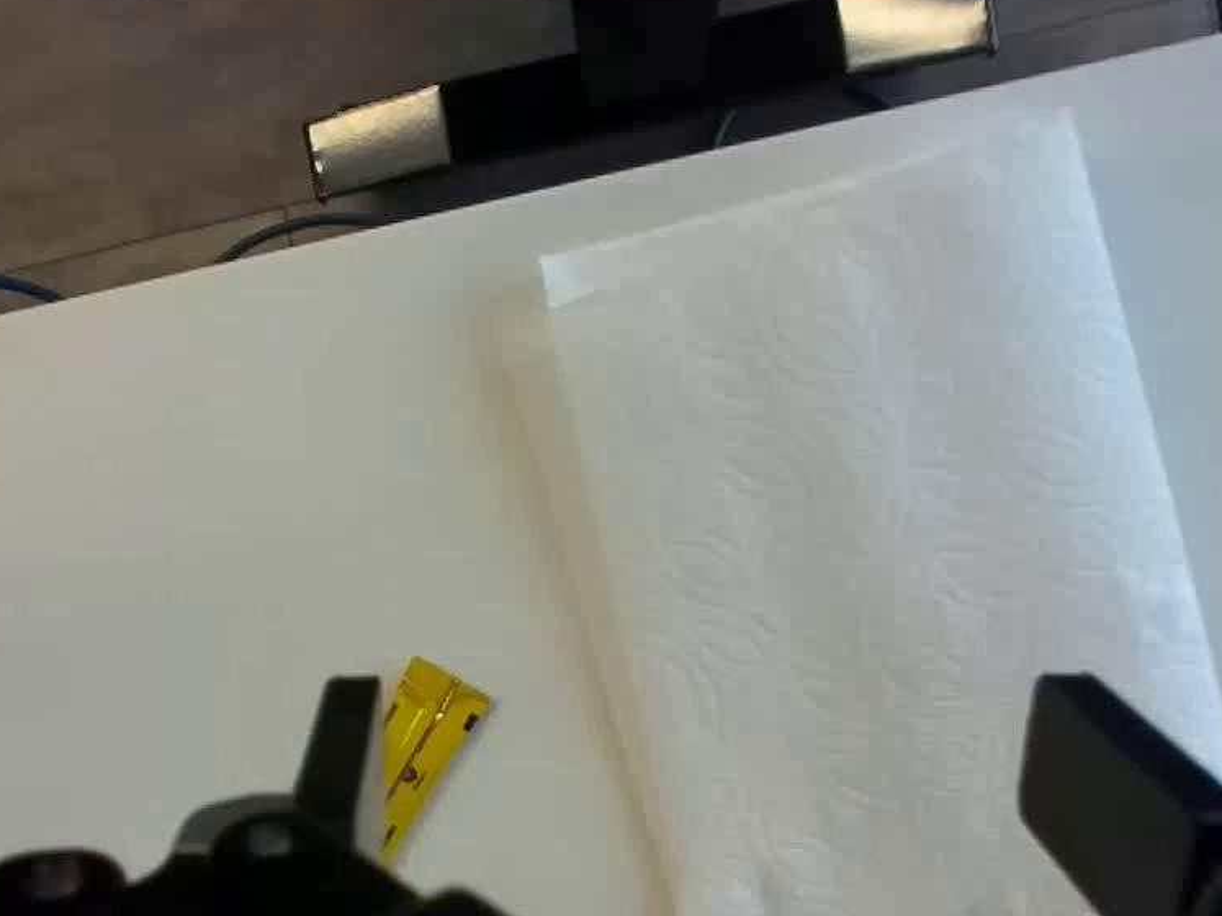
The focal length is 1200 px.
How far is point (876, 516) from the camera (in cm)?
36.1
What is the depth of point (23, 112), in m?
1.32
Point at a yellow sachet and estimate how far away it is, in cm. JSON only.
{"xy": [431, 745], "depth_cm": 39.9}
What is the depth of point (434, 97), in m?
1.17
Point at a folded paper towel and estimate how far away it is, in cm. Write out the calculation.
Pixel: (869, 550)
Endpoints: (604, 684), (1182, 529)
Span in the image = √((1182 - 604)² + (684 - 529)²) = 598 px
True span ≈ 17.6 cm
Distance from the camera = focal length × true span / span in the image = 1200 × 17.6 / 598 = 35.3 cm
